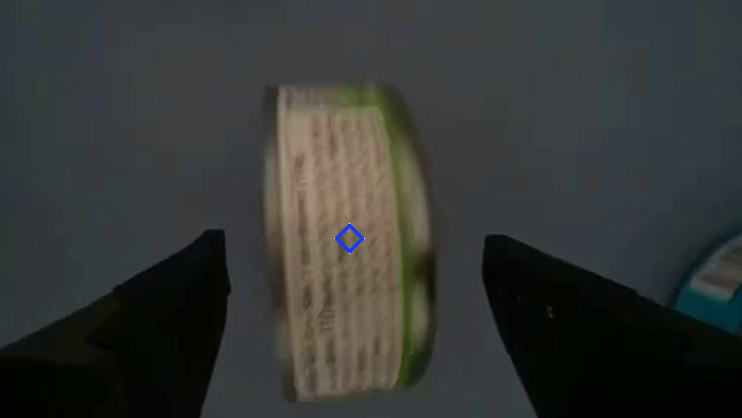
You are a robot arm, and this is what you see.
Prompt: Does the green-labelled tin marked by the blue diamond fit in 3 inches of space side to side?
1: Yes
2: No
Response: 1

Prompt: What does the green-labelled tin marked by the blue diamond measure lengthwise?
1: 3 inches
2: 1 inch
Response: 1

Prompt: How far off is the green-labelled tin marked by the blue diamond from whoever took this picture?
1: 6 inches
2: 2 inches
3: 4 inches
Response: 3

